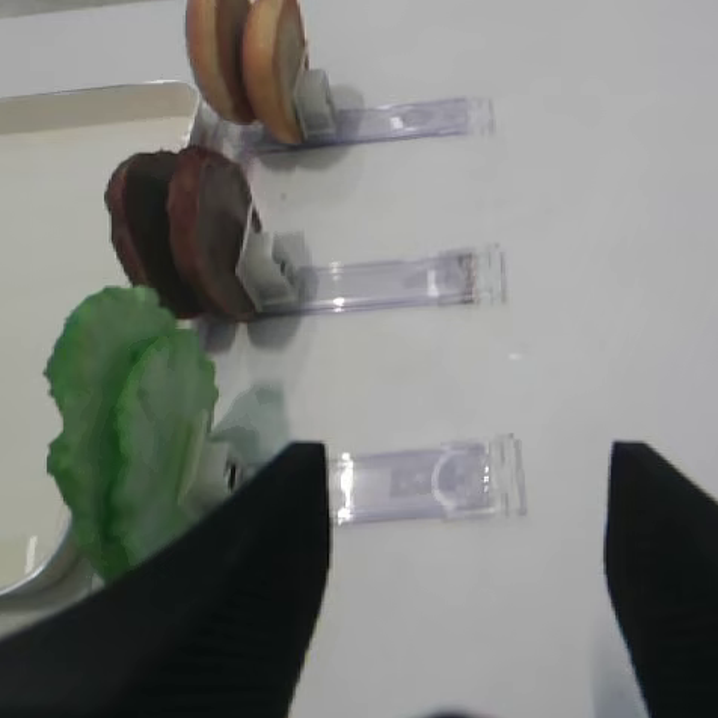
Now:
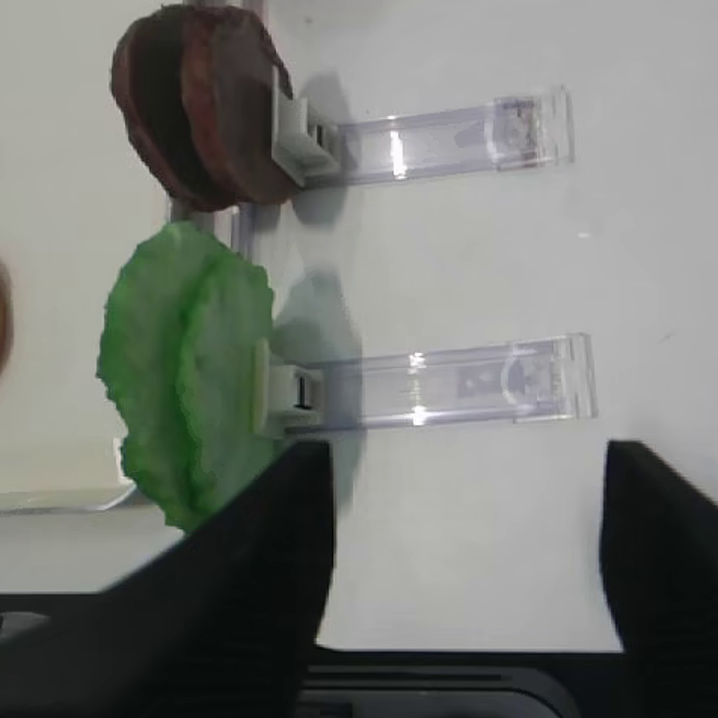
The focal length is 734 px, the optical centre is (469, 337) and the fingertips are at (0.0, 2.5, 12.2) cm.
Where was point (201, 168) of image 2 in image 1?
[172, 266]
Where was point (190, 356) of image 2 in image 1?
[134, 384]
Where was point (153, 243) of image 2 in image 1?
[119, 290]
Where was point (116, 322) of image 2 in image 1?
[75, 333]
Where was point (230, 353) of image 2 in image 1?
[170, 407]
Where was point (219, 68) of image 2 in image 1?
[203, 187]
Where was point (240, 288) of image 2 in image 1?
[190, 364]
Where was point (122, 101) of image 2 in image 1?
[113, 205]
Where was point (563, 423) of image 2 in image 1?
[492, 519]
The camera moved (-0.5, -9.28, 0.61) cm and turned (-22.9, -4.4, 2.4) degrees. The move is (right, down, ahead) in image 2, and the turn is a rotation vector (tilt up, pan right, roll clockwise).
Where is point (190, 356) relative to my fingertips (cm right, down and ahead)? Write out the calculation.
Same point in image 1: (134, 384)
Lens distortion: small
Corrected for the turn = (134, 384) rotated by (22.9, 4.4, -2.4) degrees = (181, 98)
Parallax in y = 98 - 356 = -258 px
Pixels from centre = 98 - 337 = -239 px
Depth = (focal length * move down - pixels from centre * move ahead) / parallax = (734 * (-9.28) - (-239) * 0.61) / (-258) = (-6811.52 - (-145.79)) / (-258) = -6665.73 / (-258) = 25.8 cm
Right of the camera = (x - centre x) * depth / focal length = (190 - 469) * 25.8 / 734 = -9.8 cm
Down from the camera = (y - centre y) * depth / focal length = (356 - 337) * 25.8 / 734 = 0.7 cm
Offset = (right, down, depth) - fingertips = (-9.8, 0.7, 25.8) - (0.0, 2.5, 12.2) = (-9.8, -1.8, 13.6) cm
Between the fingers? no
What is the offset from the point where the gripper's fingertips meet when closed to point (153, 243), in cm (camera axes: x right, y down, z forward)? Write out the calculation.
Same point in image 1: (119, 290)
Lens distortion: small
Corrected for the turn = (119, 290) rotated by (22.9, 4.4, -2.4) degrees = (145, -7)
Parallax in y = -7 - 243 = -250 px
Pixels from centre = -7 - 337 = -344 px
Depth = (focal length * move down - pixels from centre * move ahead) / parallax = (734 * (-9.28) - (-344) * 0.61) / (-250) = (-6811.52 - (-209.84)) / (-250) = -6601.68 / (-250) = 26.4 cm
Right of the camera = (x - centre x) * depth / focal length = (153 - 469) * 26.4 / 734 = -11.4 cm
Down from the camera = (y - centre y) * depth / focal length = (243 - 337) * 26.4 / 734 = -3.4 cm
Offset = (right, down, depth) - fingertips = (-11.4, -3.4, 26.4) - (0.0, 2.5, 12.2) = (-11.4, -5.9, 14.2) cm
Between the fingers? no
